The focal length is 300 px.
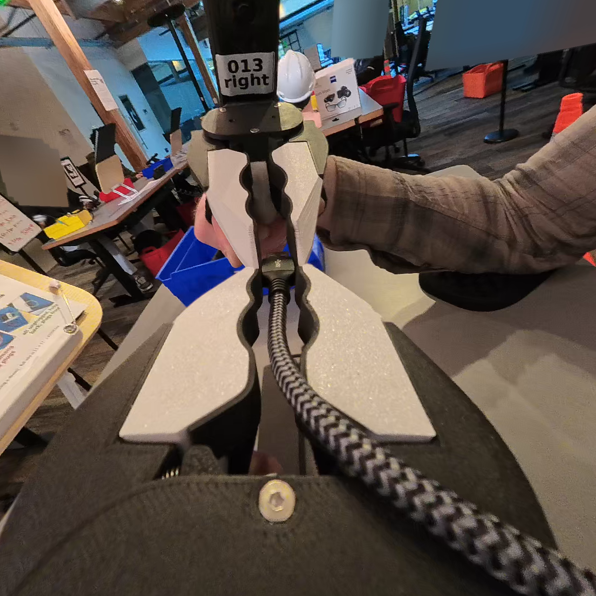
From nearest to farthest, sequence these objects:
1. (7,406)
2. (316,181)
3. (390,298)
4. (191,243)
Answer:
(316,181) < (7,406) < (390,298) < (191,243)

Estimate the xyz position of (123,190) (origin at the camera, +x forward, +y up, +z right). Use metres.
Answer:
(2.511, 0.947, -1.537)

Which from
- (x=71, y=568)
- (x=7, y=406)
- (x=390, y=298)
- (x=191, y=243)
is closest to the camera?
(x=71, y=568)

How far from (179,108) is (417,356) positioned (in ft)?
12.742

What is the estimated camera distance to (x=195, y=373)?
75 mm

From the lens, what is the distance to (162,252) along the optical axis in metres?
2.639

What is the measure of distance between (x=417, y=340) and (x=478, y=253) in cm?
12.3

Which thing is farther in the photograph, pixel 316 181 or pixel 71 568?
pixel 316 181

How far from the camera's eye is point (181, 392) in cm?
7.0

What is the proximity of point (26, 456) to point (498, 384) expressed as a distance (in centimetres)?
222.9

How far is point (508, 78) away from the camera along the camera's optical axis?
3847mm

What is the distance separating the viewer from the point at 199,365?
0.077m

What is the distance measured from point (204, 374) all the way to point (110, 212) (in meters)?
2.718

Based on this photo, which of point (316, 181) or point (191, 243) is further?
point (191, 243)

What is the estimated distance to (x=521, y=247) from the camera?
0.359 m

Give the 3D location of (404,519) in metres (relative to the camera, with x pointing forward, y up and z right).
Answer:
(0.048, -0.035, 0.016)

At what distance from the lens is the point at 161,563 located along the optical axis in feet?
0.137

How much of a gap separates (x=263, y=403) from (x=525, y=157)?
2.783m

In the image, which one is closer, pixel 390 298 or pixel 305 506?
pixel 305 506

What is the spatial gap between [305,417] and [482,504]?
3.5cm

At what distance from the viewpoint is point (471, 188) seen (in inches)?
13.75

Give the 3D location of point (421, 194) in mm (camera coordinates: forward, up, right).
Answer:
(334, 114, 134)

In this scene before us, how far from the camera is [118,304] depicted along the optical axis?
2.640 m
